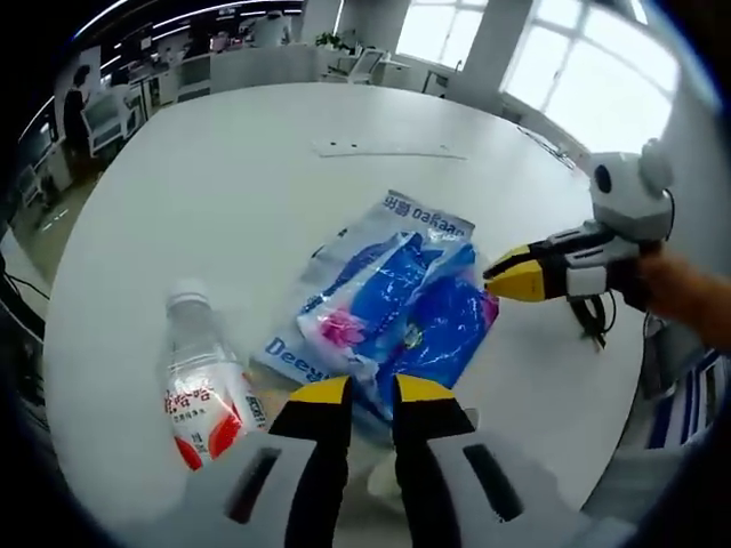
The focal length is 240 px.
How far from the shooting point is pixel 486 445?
53 mm

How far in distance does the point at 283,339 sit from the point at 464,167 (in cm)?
40.8

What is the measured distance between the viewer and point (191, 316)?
108mm

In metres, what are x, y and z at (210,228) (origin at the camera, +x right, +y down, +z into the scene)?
(-0.160, -0.042, 0.198)

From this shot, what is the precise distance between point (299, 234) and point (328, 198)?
63 millimetres

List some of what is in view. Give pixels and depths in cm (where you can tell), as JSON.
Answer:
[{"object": "water bottle", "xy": [200, 395]}, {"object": "black cable", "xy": [594, 319]}, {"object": "white table", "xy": [229, 195], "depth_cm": 22.9}]

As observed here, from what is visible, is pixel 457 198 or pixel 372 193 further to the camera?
pixel 457 198

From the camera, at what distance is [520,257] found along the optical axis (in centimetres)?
17.7

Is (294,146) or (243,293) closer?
(243,293)

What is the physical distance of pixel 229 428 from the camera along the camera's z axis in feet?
0.242

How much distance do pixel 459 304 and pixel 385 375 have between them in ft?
0.253

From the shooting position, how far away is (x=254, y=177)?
0.836 feet

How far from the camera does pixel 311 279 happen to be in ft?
0.581

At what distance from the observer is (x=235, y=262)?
0.602ft

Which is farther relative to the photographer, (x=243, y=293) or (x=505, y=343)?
(x=505, y=343)

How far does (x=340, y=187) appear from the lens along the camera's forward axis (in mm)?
270

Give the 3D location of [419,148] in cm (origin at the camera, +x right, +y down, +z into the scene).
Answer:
(8.6, -22.1, 38.9)

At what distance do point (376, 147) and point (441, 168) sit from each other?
0.112 m
